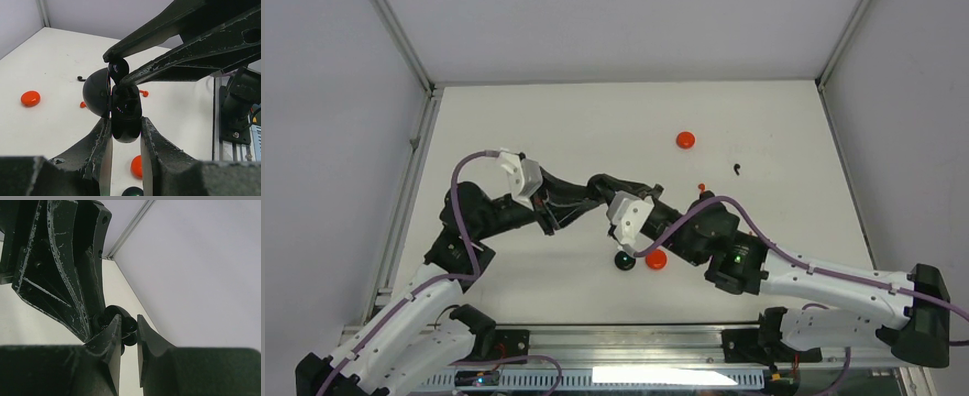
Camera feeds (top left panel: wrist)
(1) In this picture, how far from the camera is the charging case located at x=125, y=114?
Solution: 0.131 metres
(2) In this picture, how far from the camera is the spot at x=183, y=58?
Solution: 0.120 metres
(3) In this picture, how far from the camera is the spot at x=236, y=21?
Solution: 0.113 metres
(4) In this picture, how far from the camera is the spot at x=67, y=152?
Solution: 0.086 metres
